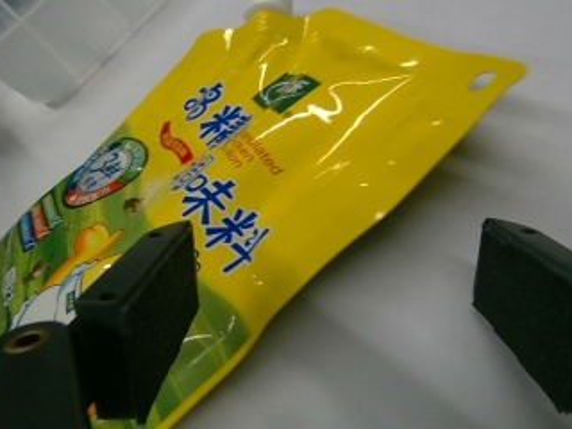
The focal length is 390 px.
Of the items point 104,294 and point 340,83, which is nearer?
point 104,294

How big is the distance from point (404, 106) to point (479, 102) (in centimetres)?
2.3

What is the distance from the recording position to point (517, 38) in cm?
14.4

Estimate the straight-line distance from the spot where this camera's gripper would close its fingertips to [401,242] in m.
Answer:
0.025

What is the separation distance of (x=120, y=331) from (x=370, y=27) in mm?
145

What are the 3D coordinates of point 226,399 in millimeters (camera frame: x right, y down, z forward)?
(-18, 57, 121)

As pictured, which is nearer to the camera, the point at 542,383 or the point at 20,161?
the point at 542,383

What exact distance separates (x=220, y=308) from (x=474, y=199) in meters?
0.086

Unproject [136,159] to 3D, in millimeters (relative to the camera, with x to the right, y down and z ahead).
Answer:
(-64, -23, 170)

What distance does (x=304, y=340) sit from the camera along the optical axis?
0.392ft

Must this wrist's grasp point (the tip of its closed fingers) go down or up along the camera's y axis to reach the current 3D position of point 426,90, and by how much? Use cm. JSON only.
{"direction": "up", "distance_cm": 4.9}

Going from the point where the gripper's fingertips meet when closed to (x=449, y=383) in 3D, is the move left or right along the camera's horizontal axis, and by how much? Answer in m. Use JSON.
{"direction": "right", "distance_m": 0.028}

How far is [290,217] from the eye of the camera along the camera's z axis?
125 millimetres

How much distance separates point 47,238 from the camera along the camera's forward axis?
0.517 ft

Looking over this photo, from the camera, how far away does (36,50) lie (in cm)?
24.9

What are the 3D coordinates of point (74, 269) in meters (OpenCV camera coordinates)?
(-0.074, 0.019, 0.139)

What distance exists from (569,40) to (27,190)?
0.280 metres

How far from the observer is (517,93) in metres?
0.132

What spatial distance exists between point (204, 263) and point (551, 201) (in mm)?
106

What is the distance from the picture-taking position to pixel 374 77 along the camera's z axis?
0.457 ft

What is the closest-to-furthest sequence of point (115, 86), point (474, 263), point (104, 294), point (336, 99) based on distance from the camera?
point (104, 294)
point (474, 263)
point (336, 99)
point (115, 86)

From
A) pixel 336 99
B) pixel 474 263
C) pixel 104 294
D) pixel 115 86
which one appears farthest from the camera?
pixel 115 86

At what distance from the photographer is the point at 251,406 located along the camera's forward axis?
116mm

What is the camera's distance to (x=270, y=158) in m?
0.139

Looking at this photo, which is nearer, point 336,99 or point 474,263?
point 474,263

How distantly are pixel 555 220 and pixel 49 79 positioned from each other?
0.296 m

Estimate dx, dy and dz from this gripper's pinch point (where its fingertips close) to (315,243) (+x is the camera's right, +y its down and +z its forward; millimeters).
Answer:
(-5, 3, 6)
